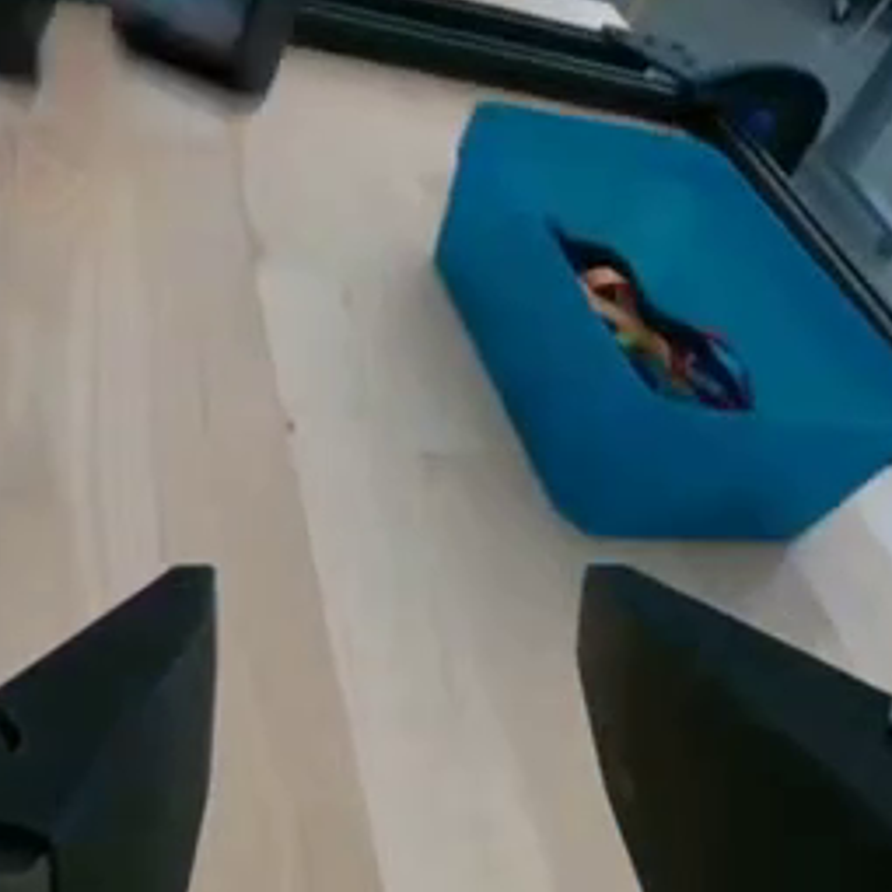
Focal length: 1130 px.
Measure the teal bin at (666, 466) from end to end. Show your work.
True span: about 19.4 cm
Opposite edges: (469, 130), (806, 523)
Apparent span = sqrt((806 - 469)^2 + (523 - 130)^2) = 518 px
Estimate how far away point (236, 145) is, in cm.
51.4
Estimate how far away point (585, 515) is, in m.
0.38
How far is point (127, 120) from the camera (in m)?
0.50
